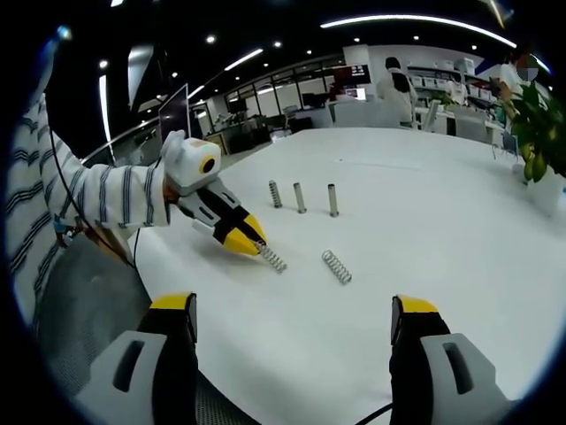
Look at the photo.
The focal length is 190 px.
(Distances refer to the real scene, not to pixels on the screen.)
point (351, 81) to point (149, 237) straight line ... 3475 mm
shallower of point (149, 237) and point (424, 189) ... point (424, 189)
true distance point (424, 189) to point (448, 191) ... 63 mm
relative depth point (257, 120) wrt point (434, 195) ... 4568 mm
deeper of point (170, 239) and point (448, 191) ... point (170, 239)
